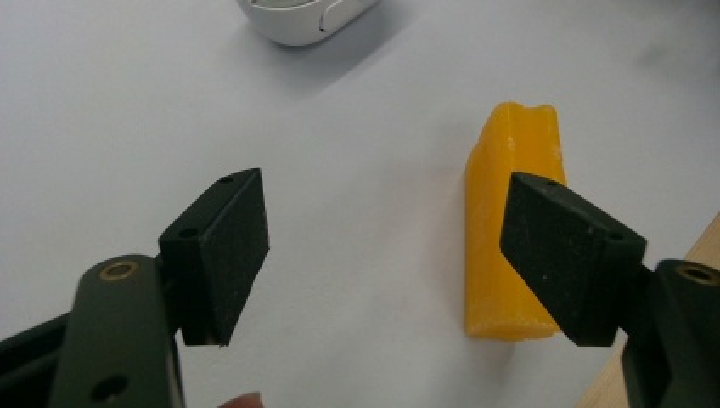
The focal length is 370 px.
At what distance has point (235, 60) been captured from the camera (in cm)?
27.5

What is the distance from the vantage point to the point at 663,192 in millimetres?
239

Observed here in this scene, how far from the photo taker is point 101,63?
0.270 meters

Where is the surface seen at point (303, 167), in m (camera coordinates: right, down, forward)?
(-0.037, -0.024, 0.239)

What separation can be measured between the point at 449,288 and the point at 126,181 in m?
0.209

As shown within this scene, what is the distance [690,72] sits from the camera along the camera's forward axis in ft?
0.929

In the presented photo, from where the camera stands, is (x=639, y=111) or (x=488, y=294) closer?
(x=488, y=294)

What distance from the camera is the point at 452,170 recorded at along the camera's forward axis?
24.1 cm

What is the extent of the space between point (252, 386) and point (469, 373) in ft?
0.368

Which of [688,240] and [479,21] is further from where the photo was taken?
[479,21]

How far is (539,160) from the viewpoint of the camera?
0.172 metres

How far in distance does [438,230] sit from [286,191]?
98mm

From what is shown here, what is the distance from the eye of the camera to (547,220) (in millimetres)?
89

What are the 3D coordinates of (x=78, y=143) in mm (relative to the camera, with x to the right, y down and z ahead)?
(-186, -40, 242)

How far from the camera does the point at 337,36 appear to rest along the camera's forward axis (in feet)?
0.942

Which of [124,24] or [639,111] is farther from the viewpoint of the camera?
[124,24]

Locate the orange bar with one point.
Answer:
(495, 230)

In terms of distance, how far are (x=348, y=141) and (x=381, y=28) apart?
0.110m
